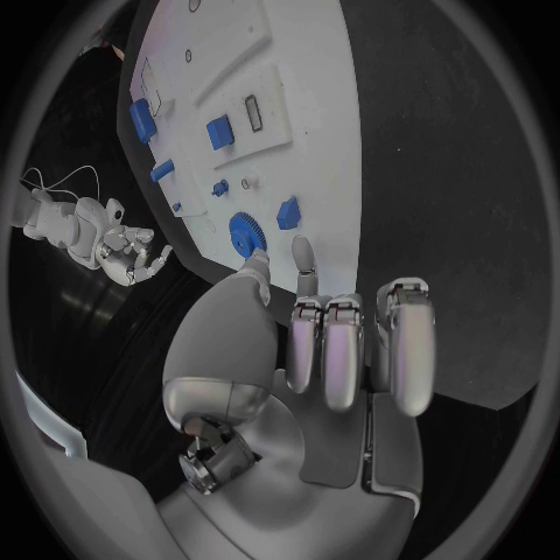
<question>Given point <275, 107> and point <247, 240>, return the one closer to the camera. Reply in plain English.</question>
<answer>Point <275, 107> is closest.</answer>
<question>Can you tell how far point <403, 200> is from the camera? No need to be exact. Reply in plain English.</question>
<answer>Looks like 86 millimetres.</answer>
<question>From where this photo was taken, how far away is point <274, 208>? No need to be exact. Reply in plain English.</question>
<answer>Looks like 155 millimetres.</answer>
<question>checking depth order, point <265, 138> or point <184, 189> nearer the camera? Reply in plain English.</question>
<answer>Point <265, 138>, by the look of it.</answer>
